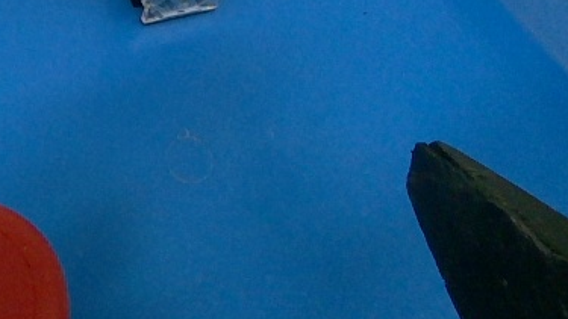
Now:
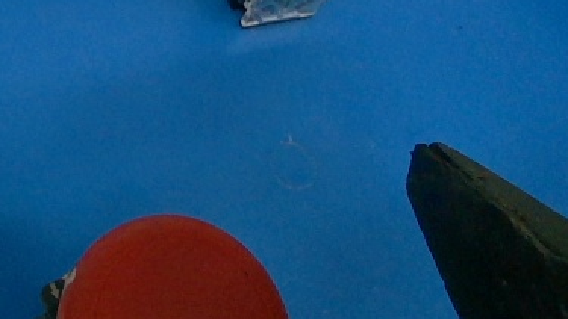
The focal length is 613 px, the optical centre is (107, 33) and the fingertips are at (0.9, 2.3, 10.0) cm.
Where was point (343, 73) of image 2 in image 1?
[243, 64]
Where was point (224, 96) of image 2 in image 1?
[122, 93]
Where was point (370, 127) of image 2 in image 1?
[268, 117]
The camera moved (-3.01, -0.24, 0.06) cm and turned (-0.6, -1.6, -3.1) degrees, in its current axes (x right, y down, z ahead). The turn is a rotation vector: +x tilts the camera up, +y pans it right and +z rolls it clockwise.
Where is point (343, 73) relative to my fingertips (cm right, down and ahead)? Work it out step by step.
Same point in image 1: (243, 64)
Lens distortion: small
With the camera's turn undone = (243, 64) rotated by (0.6, 1.6, 3.1) degrees = (259, 66)
Parallax in x = 259 − 343 = -84 px
Pixels from centre = 259 − 107 = 152 px
Depth = (focal length × move right − pixels from centre × move ahead) ÷ parallax = (613 × (-3.01) − 152 × 0.06) ÷ (-84) = (-1845.13 − 9.12) ÷ (-84) = -1854.25 ÷ (-84) = 22.1 cm
Right of the camera = (x − centre x) × depth ÷ focal length = (343 − 107) × 22.1 ÷ 613 = 8.5 cm
Down from the camera = (y − centre y) × depth ÷ focal length = (73 − 33) × 22.1 ÷ 613 = 1.4 cm
Offset = (right, down, depth) − fingertips = (8.5, 1.4, 22.1) − (0.9, 2.3, 10.0) = (7.6, -0.9, 12.1) cm
Between the fingers? no
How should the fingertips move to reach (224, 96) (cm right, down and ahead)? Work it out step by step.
Same point in image 1: (122, 93)
Lens distortion: small
With the camera's turn undone = (122, 93) rotated by (0.6, 1.6, 3.1) degrees = (136, 88)
Parallax in x = 136 − 224 = -88 px
Pixels from centre = 136 − 107 = 29 px
Depth = (focal length × move right − pixels from centre × move ahead) ÷ parallax = (613 × (-3.01) − 29 × 0.06) ÷ (-88) = (-1845.13 − 1.74) ÷ (-88) = -1846.87 ÷ (-88) = 21.0 cm
Right of the camera = (x − centre x) × depth ÷ focal length = (224 − 107) × 21.0 ÷ 613 = 4.0 cm
Down from the camera = (y − centre y) × depth ÷ focal length = (96 − 33) × 21.0 ÷ 613 = 2.2 cm
Offset = (right, down, depth) − fingertips = (4.0, 2.2, 21.0) − (0.9, 2.3, 10.0) = (3.1, -0.1, 11.0) cm
Between the fingers? no
